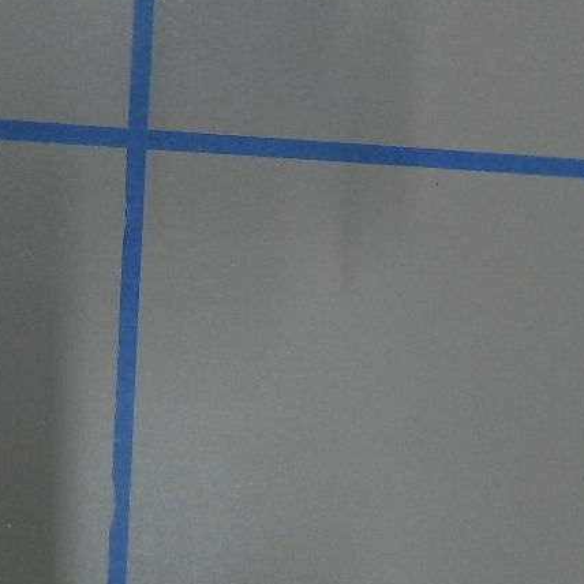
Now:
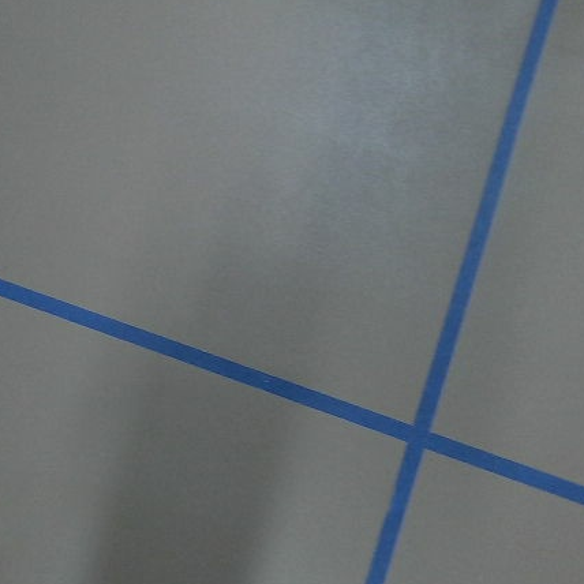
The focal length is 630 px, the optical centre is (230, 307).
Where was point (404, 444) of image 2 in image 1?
[124, 150]
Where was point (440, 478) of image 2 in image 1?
[175, 177]
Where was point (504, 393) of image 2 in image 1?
[221, 66]
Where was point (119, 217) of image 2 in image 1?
out of view
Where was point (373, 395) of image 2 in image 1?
[80, 107]
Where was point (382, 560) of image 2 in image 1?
[137, 278]
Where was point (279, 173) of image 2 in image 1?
out of view
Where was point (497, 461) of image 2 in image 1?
[230, 143]
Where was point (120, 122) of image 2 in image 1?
out of view
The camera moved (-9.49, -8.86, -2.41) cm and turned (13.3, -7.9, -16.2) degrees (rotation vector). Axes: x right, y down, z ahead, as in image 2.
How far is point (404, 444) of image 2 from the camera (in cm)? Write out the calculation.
Same point in image 1: (124, 150)
Lens distortion: small
With the camera's turn undone = (124, 150) rotated by (-13.3, 7.9, 16.2) degrees = (239, 288)
Disparity in x = 239 - 404 = -165 px
Pixels from centre = 239 - 230 = 9 px
Depth = (focal length * move right - pixels from centre * move ahead) / disparity = (630 * (-9.49) - 9 * (-2.41)) / (-165) = (-5978.7 - (-21.69)) / (-165) = -5957.01 / (-165) = 36.1 cm
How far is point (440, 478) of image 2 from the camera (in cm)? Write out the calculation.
Same point in image 1: (175, 177)
Lens distortion: small
With the camera's turn undone = (175, 177) rotated by (-13.3, 7.9, 16.2) degrees = (279, 326)
Disparity in x = 279 - 440 = -161 px
Pixels from centre = 279 - 230 = 49 px
Depth = (focal length * move right - pixels from centre * move ahead) / disparity = (630 * (-9.49) - 49 * (-2.41)) / (-161) = (-5978.7 - (-118.09)) / (-161) = -5860.61 / (-161) = 36.4 cm
